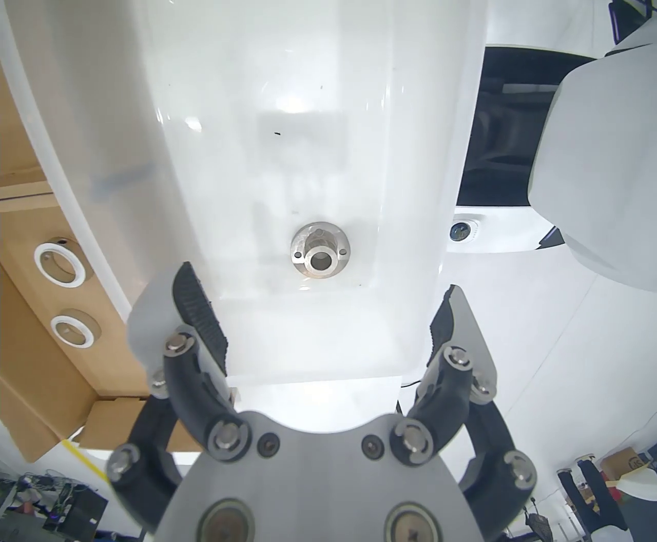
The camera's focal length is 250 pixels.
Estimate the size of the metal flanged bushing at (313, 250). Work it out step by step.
Physical span ≈ 5.6 cm
Edges: (290, 250), (350, 250)
Span in the image = 350 - 290 = 60 px
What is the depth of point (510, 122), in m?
0.506
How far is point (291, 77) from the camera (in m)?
0.166
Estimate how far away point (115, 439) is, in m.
0.303
